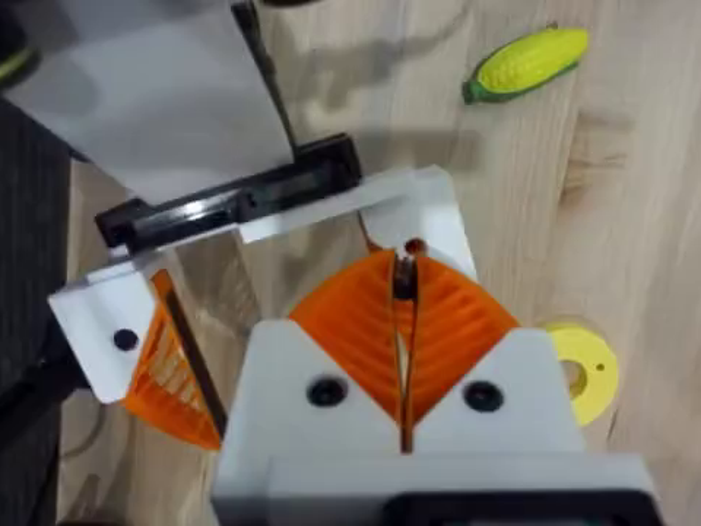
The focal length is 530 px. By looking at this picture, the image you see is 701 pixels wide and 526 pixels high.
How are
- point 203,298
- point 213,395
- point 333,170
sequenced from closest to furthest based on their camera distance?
point 333,170 < point 213,395 < point 203,298

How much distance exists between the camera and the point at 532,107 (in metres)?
0.386

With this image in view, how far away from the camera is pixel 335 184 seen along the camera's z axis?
20.4 cm

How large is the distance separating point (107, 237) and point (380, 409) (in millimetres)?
133

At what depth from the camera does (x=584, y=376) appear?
1.383 ft

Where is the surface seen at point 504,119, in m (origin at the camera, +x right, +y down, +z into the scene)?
(0.114, -0.107, 0.388)

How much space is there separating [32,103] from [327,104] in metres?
0.268

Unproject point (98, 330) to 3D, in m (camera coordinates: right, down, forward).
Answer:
(-0.105, 0.028, 0.233)

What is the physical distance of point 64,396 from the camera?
1.228 ft

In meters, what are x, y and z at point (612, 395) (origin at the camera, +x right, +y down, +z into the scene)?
(0.212, 0.107, 0.420)

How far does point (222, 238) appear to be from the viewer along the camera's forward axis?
1.324ft

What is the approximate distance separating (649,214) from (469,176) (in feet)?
0.486

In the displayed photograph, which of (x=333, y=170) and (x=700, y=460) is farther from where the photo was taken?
(x=700, y=460)

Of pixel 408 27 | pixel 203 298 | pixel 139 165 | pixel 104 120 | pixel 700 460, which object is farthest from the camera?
pixel 700 460

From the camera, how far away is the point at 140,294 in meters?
0.231

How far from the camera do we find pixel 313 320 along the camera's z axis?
166mm

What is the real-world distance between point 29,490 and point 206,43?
5.216 ft

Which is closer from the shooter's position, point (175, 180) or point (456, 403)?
point (456, 403)

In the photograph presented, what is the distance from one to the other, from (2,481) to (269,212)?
5.052 feet

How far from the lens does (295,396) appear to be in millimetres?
135

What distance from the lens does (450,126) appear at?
0.389 meters

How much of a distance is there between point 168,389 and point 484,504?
0.636 ft

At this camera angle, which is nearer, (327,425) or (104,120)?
(327,425)
